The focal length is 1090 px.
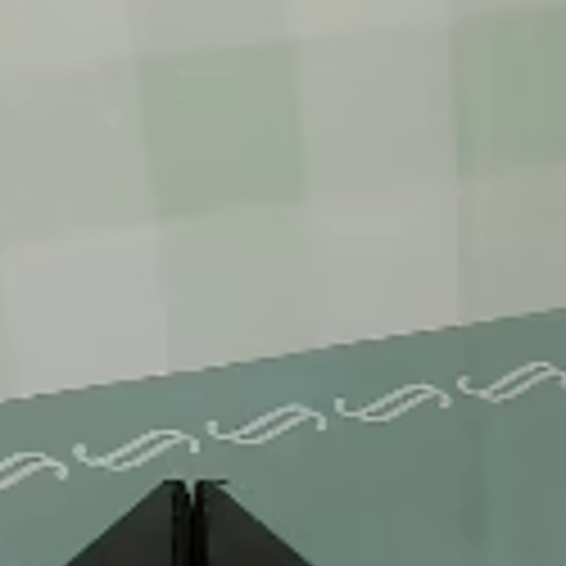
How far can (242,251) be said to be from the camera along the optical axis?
274 mm

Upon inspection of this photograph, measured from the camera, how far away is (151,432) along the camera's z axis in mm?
276

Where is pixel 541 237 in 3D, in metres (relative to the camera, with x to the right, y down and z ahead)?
(0.068, -0.012, 0.295)

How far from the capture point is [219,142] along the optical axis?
26.7cm

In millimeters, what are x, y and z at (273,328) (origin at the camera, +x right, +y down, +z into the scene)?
(-2, 12, 281)

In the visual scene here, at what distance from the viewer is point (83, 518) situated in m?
0.275

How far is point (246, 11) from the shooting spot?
263 millimetres

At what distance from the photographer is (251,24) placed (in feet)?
0.865

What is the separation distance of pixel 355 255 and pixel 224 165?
0.137 ft

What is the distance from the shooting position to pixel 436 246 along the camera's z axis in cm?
28.7

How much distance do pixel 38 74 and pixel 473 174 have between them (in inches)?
4.42

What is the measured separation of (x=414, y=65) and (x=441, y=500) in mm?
118

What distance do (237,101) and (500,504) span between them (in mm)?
136

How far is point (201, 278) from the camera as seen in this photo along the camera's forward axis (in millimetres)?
272

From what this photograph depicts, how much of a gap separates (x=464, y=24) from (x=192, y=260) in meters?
0.089

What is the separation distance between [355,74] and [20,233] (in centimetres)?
9.0

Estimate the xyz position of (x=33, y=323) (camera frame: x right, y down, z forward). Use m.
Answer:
(-0.061, 0.010, 0.263)

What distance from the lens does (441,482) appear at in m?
0.303
